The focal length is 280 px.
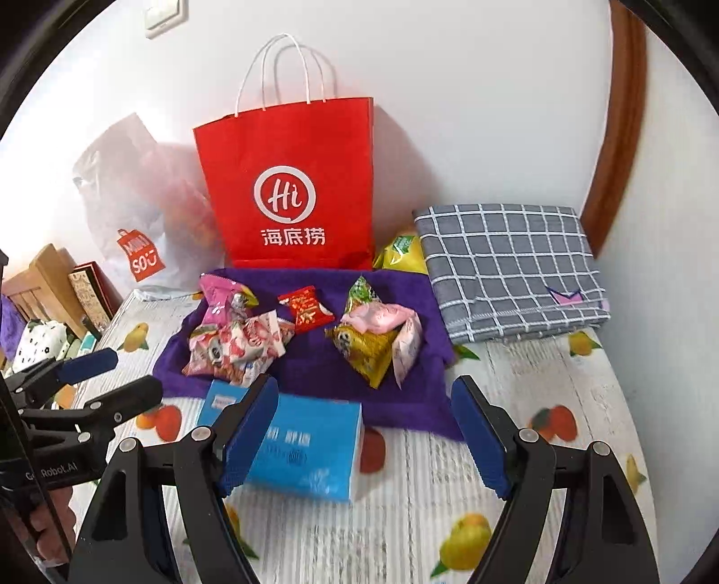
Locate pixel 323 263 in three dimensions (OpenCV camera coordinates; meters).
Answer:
(-0.063, -0.063, 0.403)

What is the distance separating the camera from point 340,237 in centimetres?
37.2

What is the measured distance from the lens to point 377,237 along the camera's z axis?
1.629 ft

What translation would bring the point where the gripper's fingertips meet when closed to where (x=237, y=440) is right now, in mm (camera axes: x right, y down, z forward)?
(-42, 6, -57)

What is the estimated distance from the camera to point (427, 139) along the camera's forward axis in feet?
1.221

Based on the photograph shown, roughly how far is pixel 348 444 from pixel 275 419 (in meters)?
0.067

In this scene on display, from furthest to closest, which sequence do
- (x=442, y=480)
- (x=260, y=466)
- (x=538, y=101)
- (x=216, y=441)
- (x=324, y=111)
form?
(x=538, y=101), (x=324, y=111), (x=442, y=480), (x=260, y=466), (x=216, y=441)

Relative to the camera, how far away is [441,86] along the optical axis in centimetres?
30.6

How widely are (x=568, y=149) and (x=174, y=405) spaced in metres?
0.754

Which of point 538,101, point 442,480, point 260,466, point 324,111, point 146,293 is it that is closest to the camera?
point 260,466

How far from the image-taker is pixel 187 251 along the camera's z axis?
360 millimetres

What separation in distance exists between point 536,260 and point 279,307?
421 mm

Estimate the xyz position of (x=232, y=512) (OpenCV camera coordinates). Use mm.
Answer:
(-134, 208, 195)

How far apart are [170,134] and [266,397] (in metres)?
0.504

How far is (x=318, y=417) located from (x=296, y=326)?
0.520 feet

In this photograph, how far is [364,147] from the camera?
28.6 centimetres

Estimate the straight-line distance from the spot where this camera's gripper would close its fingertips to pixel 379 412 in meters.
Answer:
0.143

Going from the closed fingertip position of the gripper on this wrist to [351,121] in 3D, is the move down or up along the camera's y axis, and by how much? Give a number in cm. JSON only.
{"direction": "up", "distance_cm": 24.5}

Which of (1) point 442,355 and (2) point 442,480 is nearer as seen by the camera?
(2) point 442,480

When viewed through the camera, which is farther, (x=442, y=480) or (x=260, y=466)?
(x=442, y=480)

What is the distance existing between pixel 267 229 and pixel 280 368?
0.194 meters

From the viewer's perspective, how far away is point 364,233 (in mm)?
372

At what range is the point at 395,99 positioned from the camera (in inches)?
12.88

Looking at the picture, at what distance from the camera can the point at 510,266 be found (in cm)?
39.2

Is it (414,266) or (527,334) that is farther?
(414,266)

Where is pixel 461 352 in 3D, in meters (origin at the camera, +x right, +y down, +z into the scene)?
(0.122, 0.060, 0.335)

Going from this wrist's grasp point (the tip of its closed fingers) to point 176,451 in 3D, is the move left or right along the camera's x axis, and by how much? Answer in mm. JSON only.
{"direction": "left", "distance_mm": 58}
